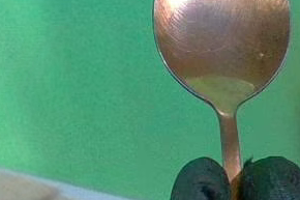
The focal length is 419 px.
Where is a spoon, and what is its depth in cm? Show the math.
Pixel: (223, 2)
Edge pixels: (171, 72), (290, 7)
Span in pixels = √((290 - 171)² + (72 - 7)²) = 136 px
Actual span ≈ 3.8 cm
Distance = focal length · actual span / span in pixels = 419 · 3.8 / 136 = 11.7 cm
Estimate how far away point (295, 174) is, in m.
0.09
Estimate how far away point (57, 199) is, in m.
0.36
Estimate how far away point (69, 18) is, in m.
0.27
